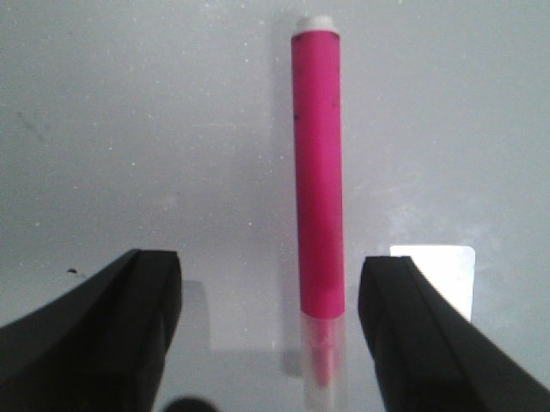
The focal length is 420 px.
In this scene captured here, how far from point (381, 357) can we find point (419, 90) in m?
0.095

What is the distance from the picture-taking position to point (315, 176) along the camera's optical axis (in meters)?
0.137

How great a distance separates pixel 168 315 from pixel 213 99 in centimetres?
7.5

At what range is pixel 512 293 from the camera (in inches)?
6.15

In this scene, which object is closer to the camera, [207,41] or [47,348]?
[47,348]

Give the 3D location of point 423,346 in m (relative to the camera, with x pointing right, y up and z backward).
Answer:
(0.027, -0.029, -0.078)

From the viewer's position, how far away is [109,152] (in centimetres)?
14.3

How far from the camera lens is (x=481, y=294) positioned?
15.5cm

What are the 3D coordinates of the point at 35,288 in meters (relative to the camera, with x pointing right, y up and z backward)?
(-0.083, -0.035, -0.146)

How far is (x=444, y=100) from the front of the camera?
0.148m

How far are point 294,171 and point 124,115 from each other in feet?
0.199

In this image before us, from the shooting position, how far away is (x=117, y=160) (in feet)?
0.472

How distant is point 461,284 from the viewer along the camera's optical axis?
15.4cm

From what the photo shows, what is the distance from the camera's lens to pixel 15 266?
0.476 feet

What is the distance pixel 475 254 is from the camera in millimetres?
154

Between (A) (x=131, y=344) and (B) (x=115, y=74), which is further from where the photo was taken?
(B) (x=115, y=74)

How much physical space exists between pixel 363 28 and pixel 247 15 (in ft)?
0.129

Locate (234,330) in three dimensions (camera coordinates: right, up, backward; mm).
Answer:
(-15, -52, -152)

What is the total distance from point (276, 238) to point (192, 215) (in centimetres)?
3.0

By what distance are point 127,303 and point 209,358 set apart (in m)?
0.074

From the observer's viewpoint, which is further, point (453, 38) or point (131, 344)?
point (453, 38)
